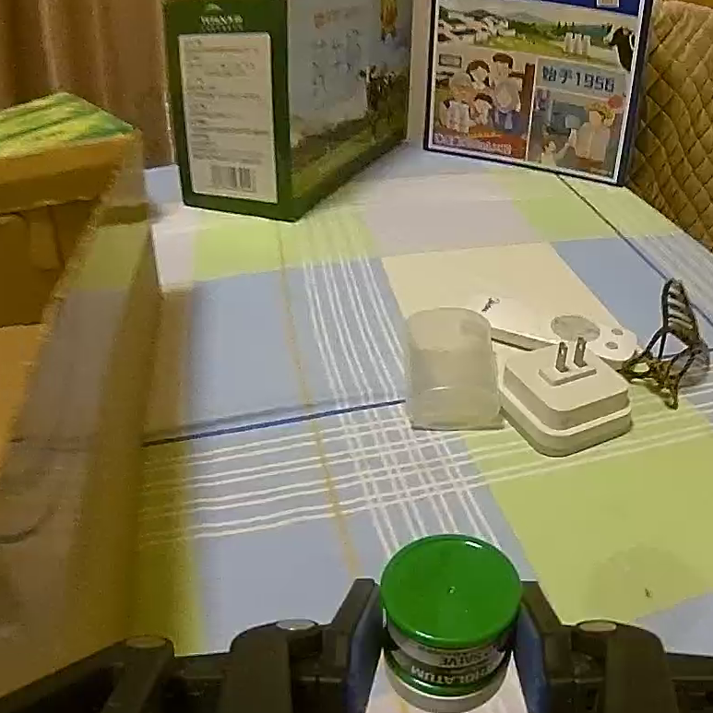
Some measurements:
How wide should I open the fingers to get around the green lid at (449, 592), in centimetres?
3 cm.
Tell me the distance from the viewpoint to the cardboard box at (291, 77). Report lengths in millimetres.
484 mm.
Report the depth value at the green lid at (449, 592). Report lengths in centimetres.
14 cm.
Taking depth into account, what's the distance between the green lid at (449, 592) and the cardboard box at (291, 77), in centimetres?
48 cm.
